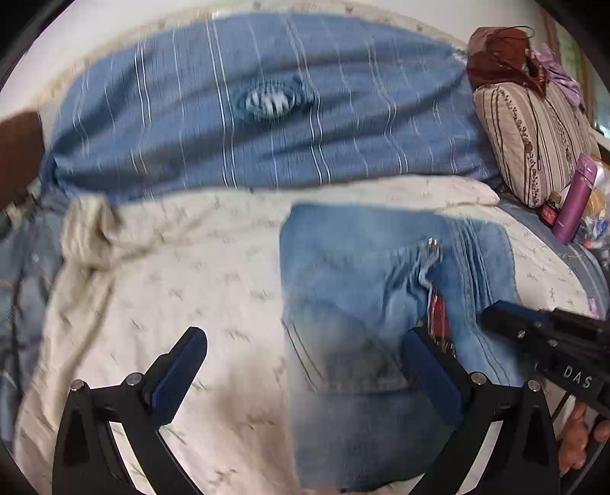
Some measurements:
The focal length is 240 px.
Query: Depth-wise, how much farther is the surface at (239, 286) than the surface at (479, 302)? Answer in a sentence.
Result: The gap is 0.095 meters.
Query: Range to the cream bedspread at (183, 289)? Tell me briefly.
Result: Roughly 0.238 meters from the viewpoint.
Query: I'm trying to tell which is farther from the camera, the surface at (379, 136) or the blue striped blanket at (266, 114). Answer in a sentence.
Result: That's the surface at (379, 136).
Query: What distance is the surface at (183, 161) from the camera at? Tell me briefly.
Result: Depth: 0.329 meters.
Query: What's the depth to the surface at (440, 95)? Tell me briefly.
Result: Approximately 0.373 meters.
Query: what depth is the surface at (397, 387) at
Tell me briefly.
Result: Roughly 0.104 meters from the viewpoint.
